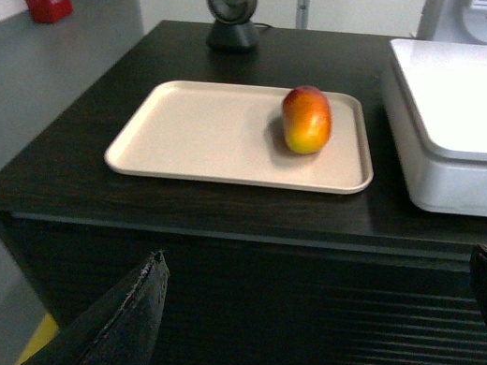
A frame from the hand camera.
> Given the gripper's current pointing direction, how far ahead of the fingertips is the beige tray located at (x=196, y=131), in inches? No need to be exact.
Roughly 15 inches ahead of the tips.
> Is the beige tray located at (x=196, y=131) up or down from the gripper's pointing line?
It's down in the gripper's frame.
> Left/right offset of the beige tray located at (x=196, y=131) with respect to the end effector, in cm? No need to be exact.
Around 12 centimeters left.
